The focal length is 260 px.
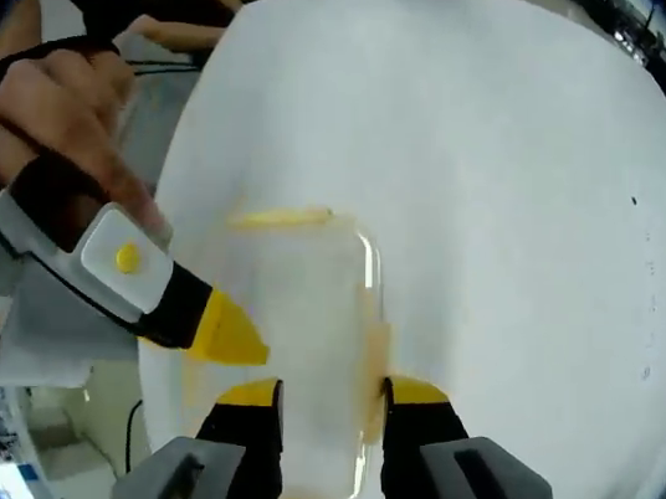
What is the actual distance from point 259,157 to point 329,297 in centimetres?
15.1

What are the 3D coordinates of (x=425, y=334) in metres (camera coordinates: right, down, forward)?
(0.069, 0.063, 0.179)

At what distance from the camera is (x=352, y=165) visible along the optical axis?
218mm

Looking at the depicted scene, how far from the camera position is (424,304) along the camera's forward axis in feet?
0.605

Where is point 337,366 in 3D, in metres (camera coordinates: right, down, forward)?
(0.004, 0.089, 0.187)

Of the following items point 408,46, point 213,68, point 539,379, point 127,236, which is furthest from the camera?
point 213,68

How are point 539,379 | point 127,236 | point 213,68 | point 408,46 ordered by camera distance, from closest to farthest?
point 127,236
point 539,379
point 408,46
point 213,68

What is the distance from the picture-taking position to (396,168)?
0.691ft

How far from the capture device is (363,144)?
22.1cm

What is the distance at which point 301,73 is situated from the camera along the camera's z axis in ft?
0.847

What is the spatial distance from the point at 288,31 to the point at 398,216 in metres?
0.337

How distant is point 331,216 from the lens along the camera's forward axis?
0.212 m

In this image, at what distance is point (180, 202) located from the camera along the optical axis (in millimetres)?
249

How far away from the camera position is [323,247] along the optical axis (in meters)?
0.208

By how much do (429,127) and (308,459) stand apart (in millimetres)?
317

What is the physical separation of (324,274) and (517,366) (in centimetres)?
17.8

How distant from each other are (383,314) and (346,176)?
0.117 meters

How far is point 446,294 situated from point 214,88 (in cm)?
37.1

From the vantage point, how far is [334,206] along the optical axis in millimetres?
214

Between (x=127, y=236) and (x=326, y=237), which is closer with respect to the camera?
(x=127, y=236)

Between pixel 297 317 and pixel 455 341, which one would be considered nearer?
pixel 455 341

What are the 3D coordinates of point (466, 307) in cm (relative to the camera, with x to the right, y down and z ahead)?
(10.1, 4.3, 17.7)
